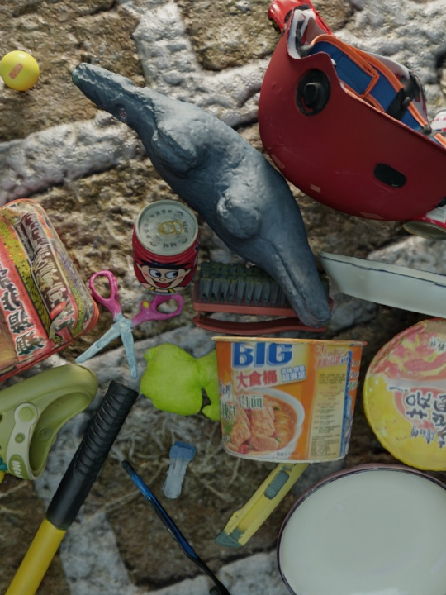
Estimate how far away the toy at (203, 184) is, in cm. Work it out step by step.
Edge pixels: (80, 63), (330, 316)
Actual span parallel to the image plane ≈ 35.4 cm
Apparent span = √((330 - 80)² + (316 - 63)²) = 356 px
Focal length ≈ 760 px
Depth = focal length · actual span / apparent span = 760 · 35.4 / 356 = 75.6 cm
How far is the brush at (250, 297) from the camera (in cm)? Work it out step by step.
Edge pixels: (195, 316), (323, 330)
Actual span parallel to the image plane ≈ 13.4 cm
Apparent span = √((323 - 195)² + (330 - 316)²) = 129 px
Depth = focal length · actual span / apparent span = 760 · 13.4 / 129 = 78.9 cm
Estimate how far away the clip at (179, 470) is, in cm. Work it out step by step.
Edge pixels: (185, 443), (166, 497)
Actual span parallel to the image plane ≈ 5.9 cm
Apparent span = √((185 - 166)² + (497 - 443)²) = 57 px
Depth = focal length · actual span / apparent span = 760 · 5.9 / 57 = 78.7 cm
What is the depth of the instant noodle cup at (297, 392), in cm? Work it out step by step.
Edge pixels: (219, 393), (356, 393)
Actual span parallel to the image plane ≈ 13.3 cm
Apparent span = 356 - 219 = 137 px
Depth = focal length · actual span / apparent span = 760 · 13.3 / 137 = 73.8 cm
